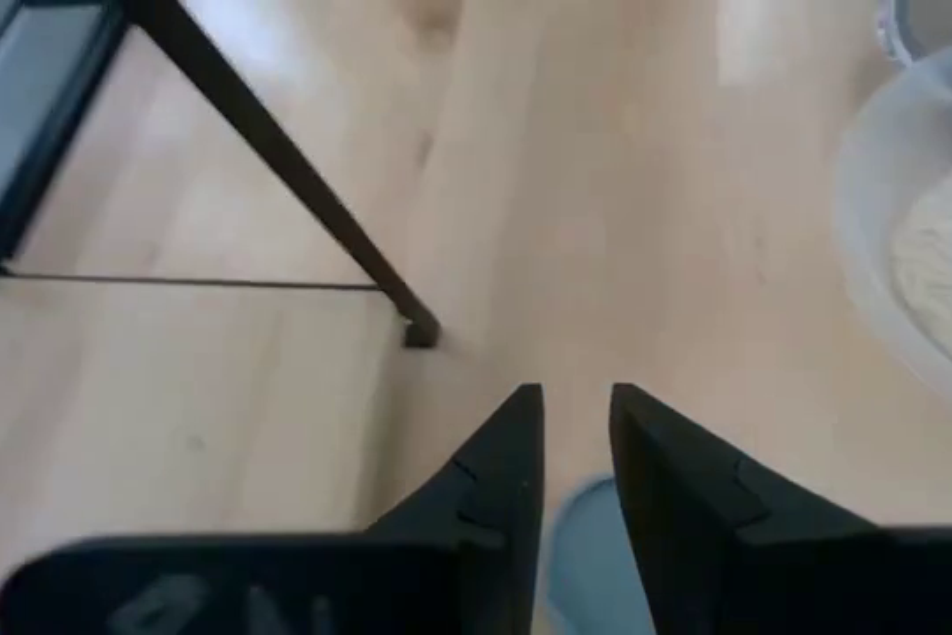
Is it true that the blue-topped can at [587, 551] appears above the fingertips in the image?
no

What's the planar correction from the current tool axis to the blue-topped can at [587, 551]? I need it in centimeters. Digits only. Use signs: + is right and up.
[1.1, -10.0]

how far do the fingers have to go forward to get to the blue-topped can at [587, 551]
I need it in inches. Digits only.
2.8

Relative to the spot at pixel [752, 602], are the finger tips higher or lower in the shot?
higher

